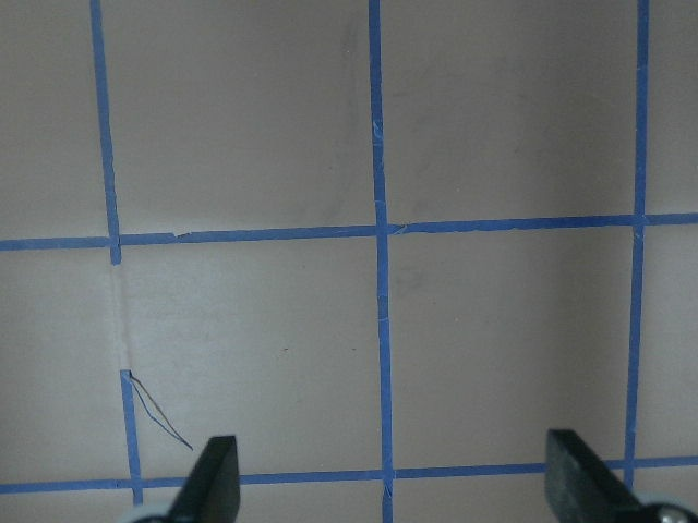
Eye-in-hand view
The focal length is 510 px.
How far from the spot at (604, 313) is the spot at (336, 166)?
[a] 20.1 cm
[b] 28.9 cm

b

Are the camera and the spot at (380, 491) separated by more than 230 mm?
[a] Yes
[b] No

a

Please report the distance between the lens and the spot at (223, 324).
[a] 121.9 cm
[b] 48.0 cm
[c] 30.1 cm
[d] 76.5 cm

b

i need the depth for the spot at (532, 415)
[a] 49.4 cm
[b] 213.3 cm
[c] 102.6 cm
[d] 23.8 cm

a

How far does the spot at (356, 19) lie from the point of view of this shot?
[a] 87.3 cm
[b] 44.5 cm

b

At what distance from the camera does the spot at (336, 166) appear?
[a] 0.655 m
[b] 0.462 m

b

